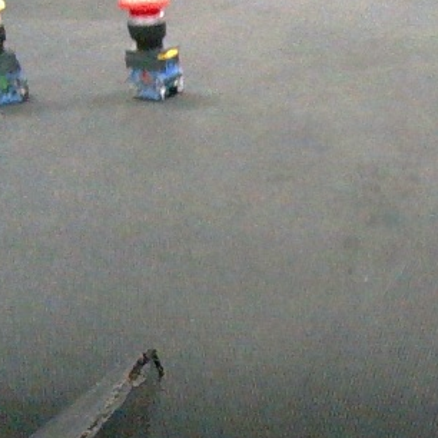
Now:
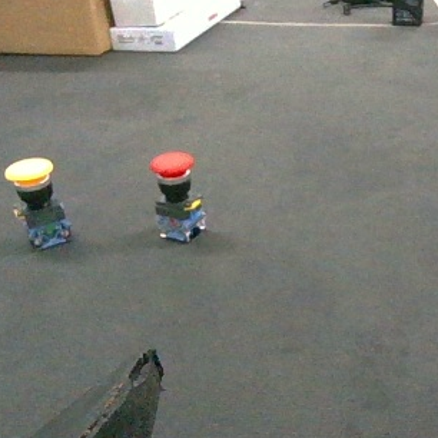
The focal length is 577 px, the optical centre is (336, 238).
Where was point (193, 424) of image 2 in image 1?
[155, 237]
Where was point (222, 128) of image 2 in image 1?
[208, 28]
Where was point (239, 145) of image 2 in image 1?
[227, 39]
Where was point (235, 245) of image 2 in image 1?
[217, 102]
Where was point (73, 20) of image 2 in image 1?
out of view
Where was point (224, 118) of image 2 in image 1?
[211, 21]
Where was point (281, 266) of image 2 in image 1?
[268, 117]
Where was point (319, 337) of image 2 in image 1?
[312, 168]
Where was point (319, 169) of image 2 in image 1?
[314, 54]
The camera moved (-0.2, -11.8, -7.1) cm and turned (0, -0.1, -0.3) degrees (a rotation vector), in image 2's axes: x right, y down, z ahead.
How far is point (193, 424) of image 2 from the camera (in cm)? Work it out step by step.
In image 1: (155, 237)
Lens distortion: small
Corrected for the turn = (155, 237) rotated by (0, 0.1, 0.3) degrees = (156, 236)
Disparity in y = 236 - 424 = -188 px
Pixels from centre = 236 - 238 = -2 px
Depth = (focal length * move down - pixels from centre * move ahead) / disparity = (577 * (-11.8) - (-2) * (-7.1)) / (-188) = (-6808.6 - 14.2) / (-188) = -6822.8 / (-188) = 36.3 cm
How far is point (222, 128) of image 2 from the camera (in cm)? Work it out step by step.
In image 1: (208, 28)
Lens distortion: small
Corrected for the turn = (208, 28) rotated by (0, 0.1, 0.3) degrees = (210, 27)
Disparity in y = 27 - 128 = -101 px
Pixels from centre = 27 - 238 = -211 px
Depth = (focal length * move down - pixels from centre * move ahead) / disparity = (577 * (-11.8) - (-211) * (-7.1)) / (-101) = (-6808.6 - 1498.1) / (-101) = -8306.7 / (-101) = 82.2 cm
